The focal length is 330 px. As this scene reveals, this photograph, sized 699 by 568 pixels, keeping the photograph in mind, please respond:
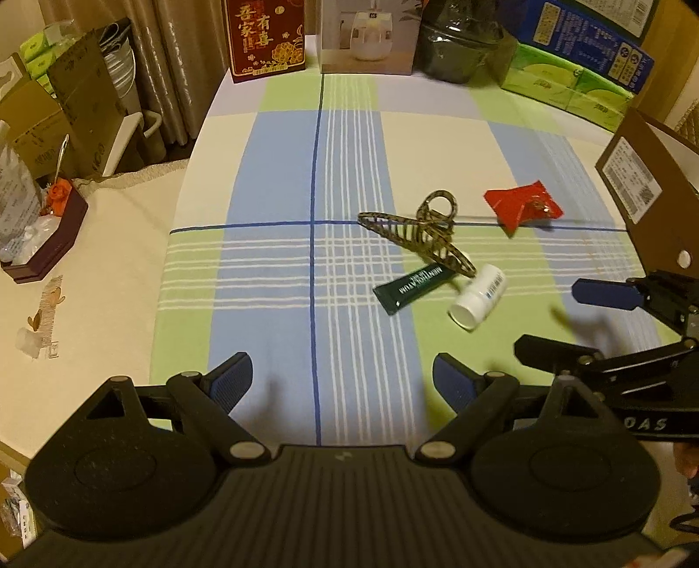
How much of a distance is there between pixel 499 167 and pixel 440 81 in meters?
0.191

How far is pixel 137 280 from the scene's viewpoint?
52.9 cm

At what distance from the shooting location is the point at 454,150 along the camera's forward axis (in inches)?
12.82

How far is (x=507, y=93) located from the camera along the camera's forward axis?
412mm

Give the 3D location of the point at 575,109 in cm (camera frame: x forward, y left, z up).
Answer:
(40.0, -40.0, 29.2)

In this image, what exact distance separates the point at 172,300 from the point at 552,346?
10.13 inches

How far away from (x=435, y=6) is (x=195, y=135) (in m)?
1.400

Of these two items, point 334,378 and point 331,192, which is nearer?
point 334,378

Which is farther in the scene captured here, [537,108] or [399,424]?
[537,108]

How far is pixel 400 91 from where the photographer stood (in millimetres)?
379

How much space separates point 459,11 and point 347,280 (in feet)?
1.267

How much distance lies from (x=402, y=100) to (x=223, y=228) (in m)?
0.276

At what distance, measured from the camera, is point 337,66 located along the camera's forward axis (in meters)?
0.384

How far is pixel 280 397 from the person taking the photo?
200 mm

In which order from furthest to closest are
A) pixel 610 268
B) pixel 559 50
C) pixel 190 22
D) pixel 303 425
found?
pixel 190 22 → pixel 559 50 → pixel 610 268 → pixel 303 425

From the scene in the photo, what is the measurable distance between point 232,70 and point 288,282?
32.7 cm

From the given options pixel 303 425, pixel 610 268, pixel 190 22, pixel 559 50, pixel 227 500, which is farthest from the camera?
pixel 190 22

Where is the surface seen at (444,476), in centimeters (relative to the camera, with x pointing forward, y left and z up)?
(5.2, -1.9, -3.8)

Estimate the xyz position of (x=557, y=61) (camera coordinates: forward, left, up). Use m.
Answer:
(0.338, -0.331, 0.336)

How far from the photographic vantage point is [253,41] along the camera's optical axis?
32.4 cm

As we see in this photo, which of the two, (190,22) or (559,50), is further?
(190,22)

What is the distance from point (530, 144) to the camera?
0.348 metres

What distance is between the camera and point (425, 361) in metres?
0.216
